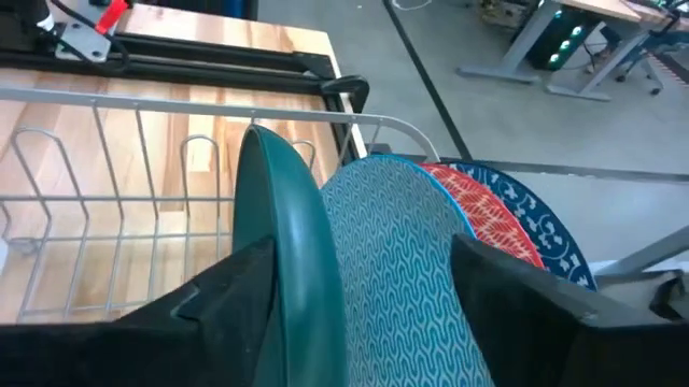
- depth of the light blue patterned plate at (398, 268)
[1] 4.0 in
[2] 16.5 in
[3] 33.4 in
[4] 8.1 in
- [4]
- From the camera, how far is the red-patterned plate at (490, 219)?
[1] 3.4 in
[2] 14.4 in
[3] 7.0 in
- [3]
- Tell me the distance from the viewpoint to the blue-speckled plate at (544, 232).
[1] 19.2 in
[2] 11.7 in
[3] 7.1 in
- [3]
